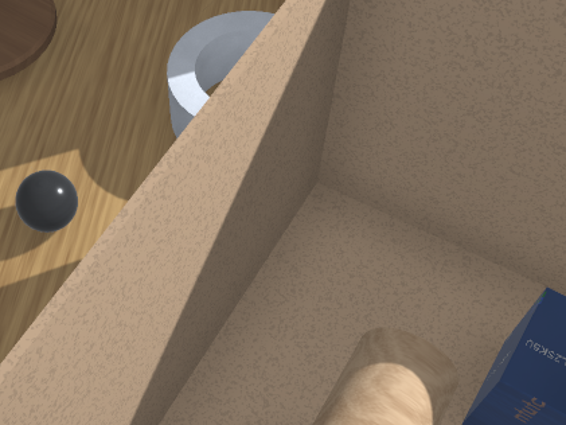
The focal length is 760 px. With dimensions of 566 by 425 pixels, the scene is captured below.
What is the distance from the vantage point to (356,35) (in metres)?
0.432

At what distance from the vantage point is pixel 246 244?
0.446 m

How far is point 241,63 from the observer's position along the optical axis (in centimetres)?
31.5

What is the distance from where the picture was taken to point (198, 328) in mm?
432

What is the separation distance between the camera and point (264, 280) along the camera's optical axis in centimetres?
50.6

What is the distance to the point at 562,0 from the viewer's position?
1.188 feet

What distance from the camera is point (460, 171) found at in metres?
0.475

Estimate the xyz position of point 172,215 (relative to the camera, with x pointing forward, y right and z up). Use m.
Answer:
(0.312, -0.045, -0.001)

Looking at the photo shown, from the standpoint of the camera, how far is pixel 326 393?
1.531ft
